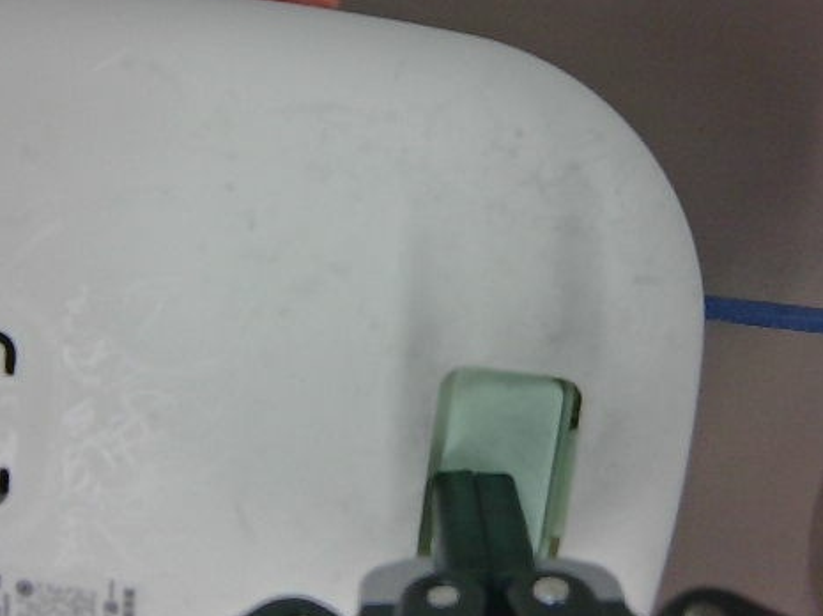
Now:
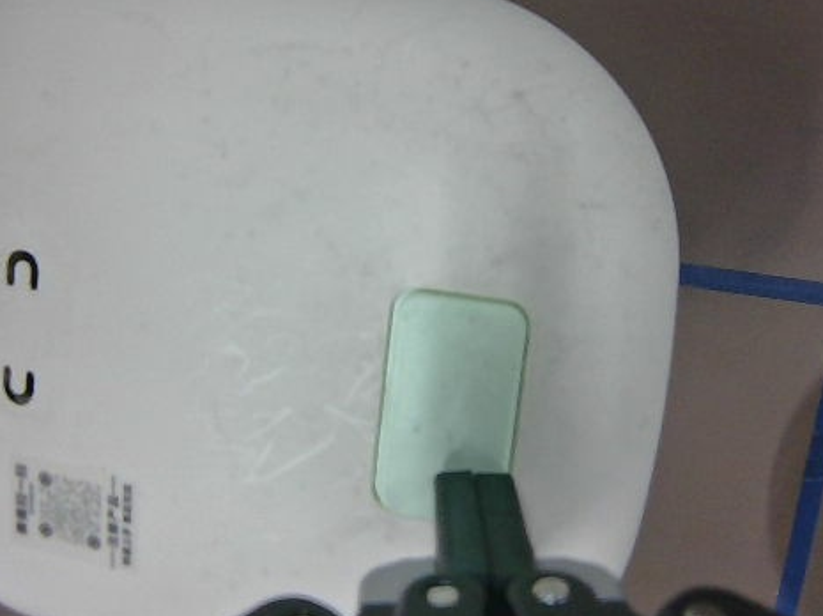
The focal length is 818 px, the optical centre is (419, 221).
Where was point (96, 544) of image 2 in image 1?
out of view
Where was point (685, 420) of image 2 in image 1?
[715, 466]
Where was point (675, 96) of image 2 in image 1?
[695, 113]
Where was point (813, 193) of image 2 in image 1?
out of view
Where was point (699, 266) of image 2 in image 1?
[726, 298]
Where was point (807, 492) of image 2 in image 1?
out of view
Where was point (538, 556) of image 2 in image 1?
on the gripper
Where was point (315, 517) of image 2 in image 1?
out of view
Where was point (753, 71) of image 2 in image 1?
[780, 83]
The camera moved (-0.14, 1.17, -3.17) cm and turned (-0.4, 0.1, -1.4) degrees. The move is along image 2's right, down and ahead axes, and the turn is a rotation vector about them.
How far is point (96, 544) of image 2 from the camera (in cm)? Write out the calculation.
Same point in image 1: out of view, so can't triangulate
Estimated depth: about 19.2 cm
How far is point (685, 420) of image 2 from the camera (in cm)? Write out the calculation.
Same point in image 1: (715, 466)
Lens distortion: small
Without the rotation = (715, 466) rotated by (0.4, -0.1, 1.4) degrees = (707, 467)
Shift in y = 467 - 420 = 47 px
Pixels from centre = 467 - 221 = 246 px
Depth = (focal length * move down - pixels from centre * move ahead) / shift = (818 * 1.17 - 246 * (-3.17)) / 47 = (957.06 - (-779.82)) / 47 = 1736.88 / 47 = 37.0 cm
